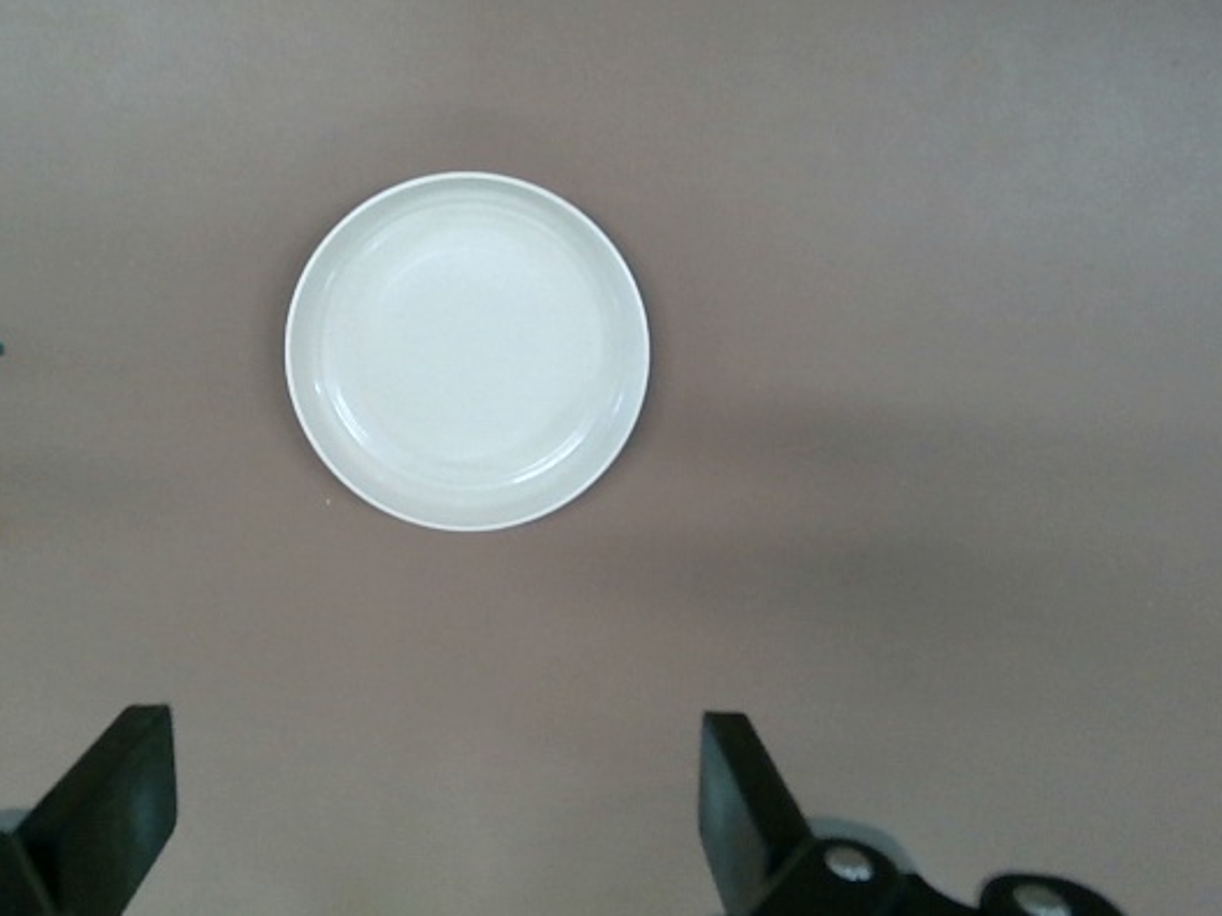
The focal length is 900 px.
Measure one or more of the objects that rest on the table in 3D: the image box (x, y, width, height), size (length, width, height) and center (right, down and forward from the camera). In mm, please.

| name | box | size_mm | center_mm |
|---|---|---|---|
| white plate | [285, 172, 364, 359] | [197, 194, 21] | [-80, -56, 498] |

